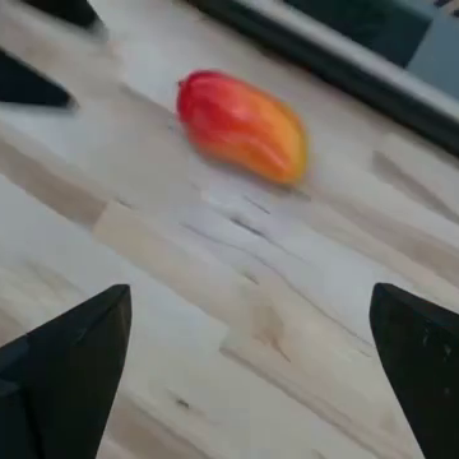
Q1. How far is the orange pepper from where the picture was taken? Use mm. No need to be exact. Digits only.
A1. 324

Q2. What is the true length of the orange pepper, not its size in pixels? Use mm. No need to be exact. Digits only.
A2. 113

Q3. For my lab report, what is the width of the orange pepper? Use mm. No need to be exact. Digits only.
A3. 62

